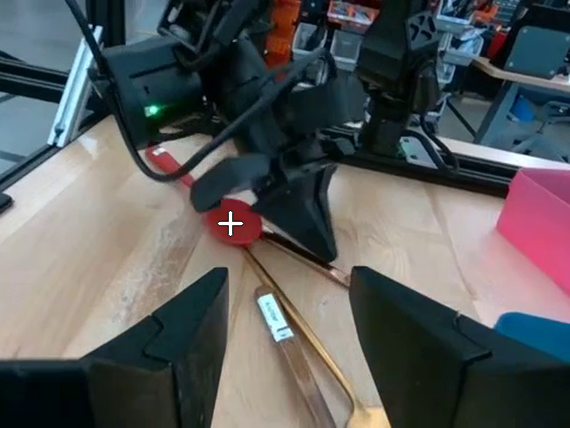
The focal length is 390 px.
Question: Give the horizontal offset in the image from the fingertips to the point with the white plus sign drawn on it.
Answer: Left by 29 mm.

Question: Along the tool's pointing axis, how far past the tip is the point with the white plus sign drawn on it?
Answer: About 208 mm.

